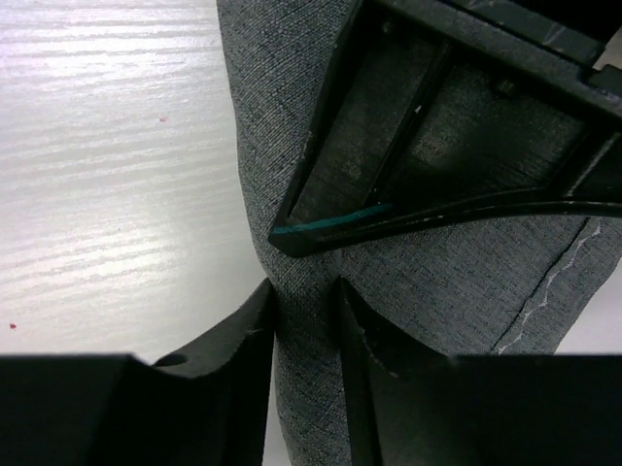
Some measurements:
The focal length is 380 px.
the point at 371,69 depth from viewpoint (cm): 9.8
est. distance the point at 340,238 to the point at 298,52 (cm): 6.7
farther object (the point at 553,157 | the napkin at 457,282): napkin at 457,282
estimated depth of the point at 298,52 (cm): 13.3
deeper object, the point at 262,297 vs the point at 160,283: point at 160,283
